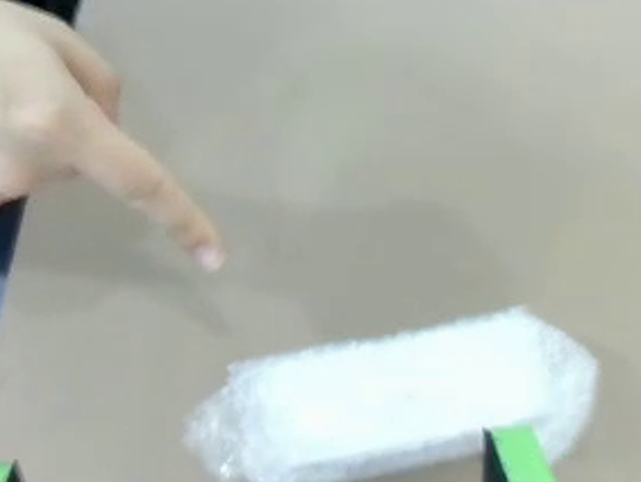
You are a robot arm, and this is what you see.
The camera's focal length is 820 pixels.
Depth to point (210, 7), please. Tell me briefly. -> About 53.2 cm.
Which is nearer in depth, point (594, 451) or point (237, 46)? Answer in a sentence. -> Point (594, 451) is nearer.
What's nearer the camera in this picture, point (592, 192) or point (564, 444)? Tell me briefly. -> point (564, 444)
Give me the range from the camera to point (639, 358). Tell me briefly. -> 43.8 cm or so.
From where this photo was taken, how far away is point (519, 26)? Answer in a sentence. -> Point (519, 26) sits about 51.5 cm away.
